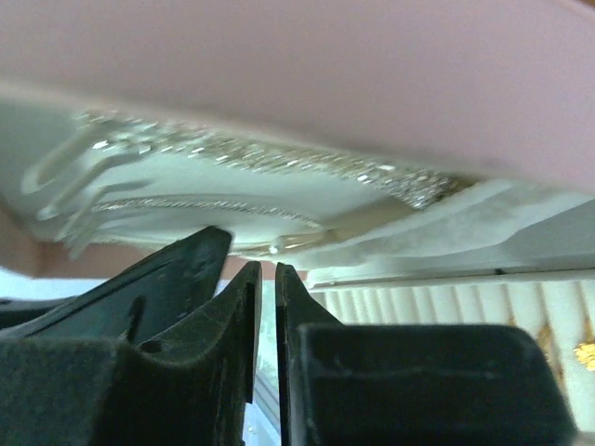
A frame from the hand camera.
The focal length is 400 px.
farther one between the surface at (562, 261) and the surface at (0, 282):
The surface at (0, 282).
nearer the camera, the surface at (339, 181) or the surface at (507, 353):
The surface at (507, 353).
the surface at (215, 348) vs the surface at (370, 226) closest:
The surface at (215, 348).
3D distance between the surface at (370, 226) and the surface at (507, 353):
11.0cm.
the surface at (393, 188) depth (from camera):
11.1cm.
